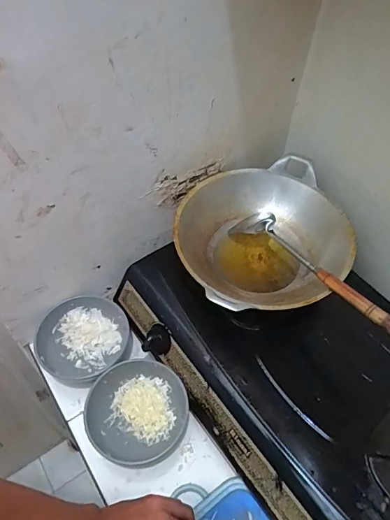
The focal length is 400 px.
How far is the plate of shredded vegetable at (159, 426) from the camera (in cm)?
65.9
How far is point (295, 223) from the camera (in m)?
0.64
